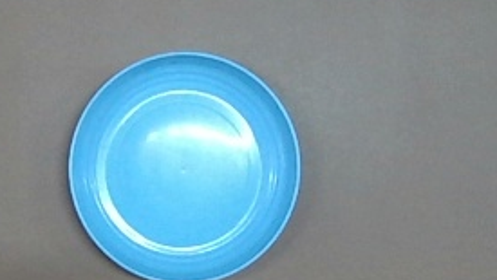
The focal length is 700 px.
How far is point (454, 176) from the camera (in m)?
0.629
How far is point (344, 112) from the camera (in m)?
0.620
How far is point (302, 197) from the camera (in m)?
0.626
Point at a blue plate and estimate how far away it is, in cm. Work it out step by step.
Position in the image: (183, 152)
Endpoints: (69, 168), (299, 168)
Size in the image = 299 - 69 = 230 px
Actual size ≈ 19.6 cm
Depth = focal length * actual size / size in the image = 700 * 19.6 / 230 = 59.7 cm
